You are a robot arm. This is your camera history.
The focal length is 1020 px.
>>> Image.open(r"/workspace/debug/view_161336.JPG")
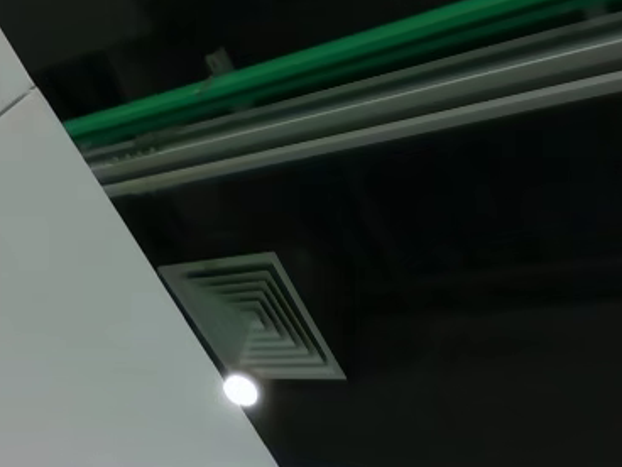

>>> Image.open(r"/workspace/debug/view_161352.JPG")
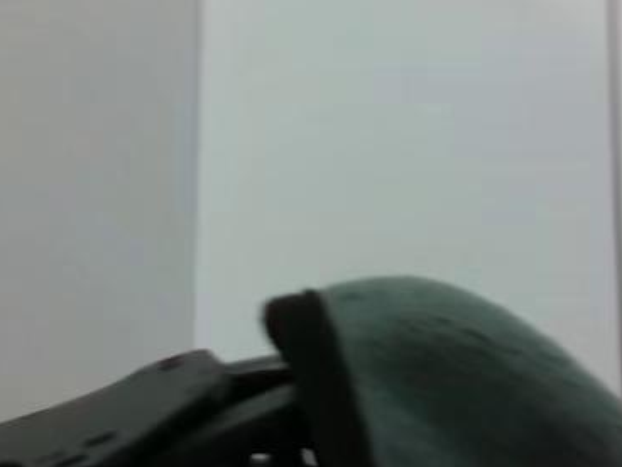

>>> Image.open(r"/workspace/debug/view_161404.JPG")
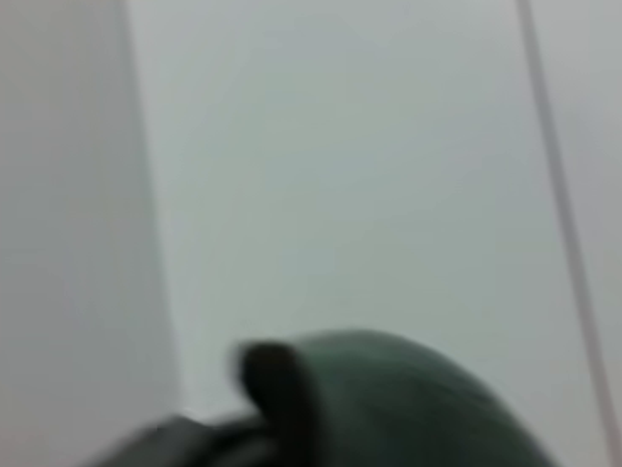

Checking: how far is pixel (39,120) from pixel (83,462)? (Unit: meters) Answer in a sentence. They're about 0.29 m apart.
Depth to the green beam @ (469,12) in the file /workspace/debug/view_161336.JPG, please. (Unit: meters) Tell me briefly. Roughly 2.10 m from the viewpoint.
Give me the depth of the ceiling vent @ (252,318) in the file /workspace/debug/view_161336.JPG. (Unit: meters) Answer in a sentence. Its depth is about 3.33 m.
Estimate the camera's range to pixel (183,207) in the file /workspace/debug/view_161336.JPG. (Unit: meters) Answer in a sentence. I'd estimate 3.15 m.
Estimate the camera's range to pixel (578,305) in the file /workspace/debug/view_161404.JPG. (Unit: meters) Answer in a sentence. Pixel (578,305) in the file /workspace/debug/view_161404.JPG sits about 0.59 m away.
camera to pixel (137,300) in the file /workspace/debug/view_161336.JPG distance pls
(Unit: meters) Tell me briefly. Estimated at 0.83 m.
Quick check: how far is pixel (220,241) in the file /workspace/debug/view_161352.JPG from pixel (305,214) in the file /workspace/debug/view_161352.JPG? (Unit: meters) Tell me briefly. Close to 0.11 m.
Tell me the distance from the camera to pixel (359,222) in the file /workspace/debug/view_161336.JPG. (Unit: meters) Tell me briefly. 2.89 m or so.
